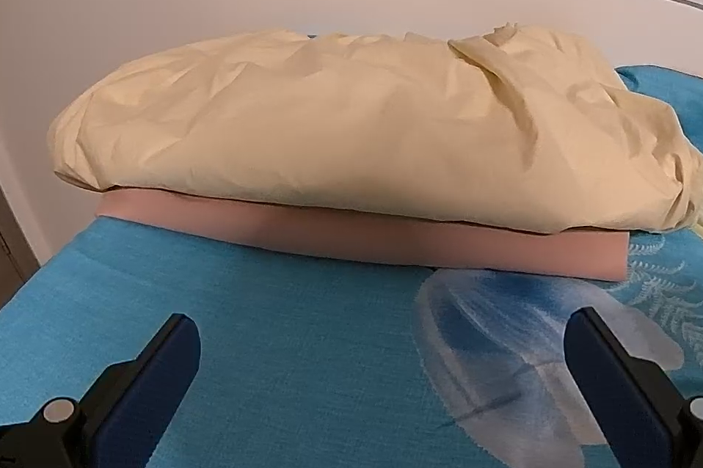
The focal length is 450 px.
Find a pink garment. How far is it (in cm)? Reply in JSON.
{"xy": [310, 232], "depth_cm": 25.9}
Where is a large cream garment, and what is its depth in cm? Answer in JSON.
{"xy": [518, 129], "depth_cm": 25.4}
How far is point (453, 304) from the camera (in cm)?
23.3
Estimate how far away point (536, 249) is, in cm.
24.3
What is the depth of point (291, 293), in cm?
24.0
